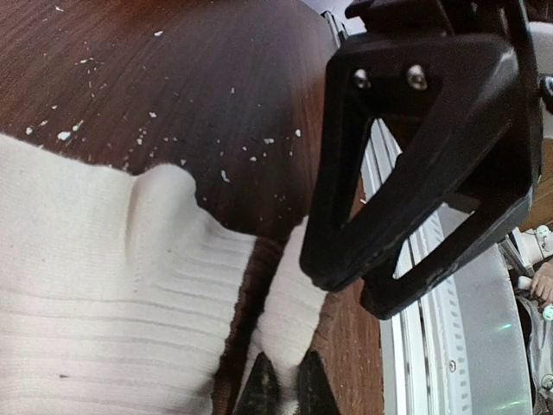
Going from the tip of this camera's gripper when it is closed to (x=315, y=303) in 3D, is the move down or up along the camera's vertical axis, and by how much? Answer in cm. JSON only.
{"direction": "up", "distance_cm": 2.4}

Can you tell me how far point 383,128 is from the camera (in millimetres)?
314

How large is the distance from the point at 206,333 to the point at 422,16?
0.406ft

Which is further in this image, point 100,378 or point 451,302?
point 451,302

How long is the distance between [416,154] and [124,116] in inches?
4.63

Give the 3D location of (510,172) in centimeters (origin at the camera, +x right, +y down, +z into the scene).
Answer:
(8.5, -1.6, 8.6)

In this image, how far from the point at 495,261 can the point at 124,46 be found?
63.2 cm

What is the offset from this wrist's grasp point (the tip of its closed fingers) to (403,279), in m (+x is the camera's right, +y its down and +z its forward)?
(0.042, -0.029, 0.003)

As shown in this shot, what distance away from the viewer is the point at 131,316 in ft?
0.255

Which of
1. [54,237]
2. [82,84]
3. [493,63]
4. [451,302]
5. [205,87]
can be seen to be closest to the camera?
[493,63]

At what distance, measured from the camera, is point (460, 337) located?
21.8 cm

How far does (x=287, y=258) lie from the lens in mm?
100

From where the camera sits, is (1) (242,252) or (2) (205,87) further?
(2) (205,87)

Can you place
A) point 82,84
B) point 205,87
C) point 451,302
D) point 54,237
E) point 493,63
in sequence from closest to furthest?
point 493,63
point 54,237
point 82,84
point 205,87
point 451,302

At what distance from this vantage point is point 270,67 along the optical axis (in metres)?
0.213

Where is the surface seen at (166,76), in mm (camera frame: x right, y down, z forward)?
(-65, -76, 138)

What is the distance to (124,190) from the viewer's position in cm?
9.2

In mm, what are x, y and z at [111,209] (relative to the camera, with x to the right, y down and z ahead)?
(-59, -2, 86)

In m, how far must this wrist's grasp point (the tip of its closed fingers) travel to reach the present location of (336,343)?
0.047

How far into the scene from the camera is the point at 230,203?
0.426 ft

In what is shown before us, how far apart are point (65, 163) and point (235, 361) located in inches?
3.74

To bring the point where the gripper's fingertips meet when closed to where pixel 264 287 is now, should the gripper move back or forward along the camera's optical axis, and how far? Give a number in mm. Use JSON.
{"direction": "forward", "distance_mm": 24}

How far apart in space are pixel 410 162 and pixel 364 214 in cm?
1.8

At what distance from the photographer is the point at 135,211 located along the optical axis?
0.296 ft

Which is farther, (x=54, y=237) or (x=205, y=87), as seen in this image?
(x=205, y=87)

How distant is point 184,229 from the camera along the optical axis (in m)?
0.103

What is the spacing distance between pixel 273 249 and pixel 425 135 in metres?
0.087
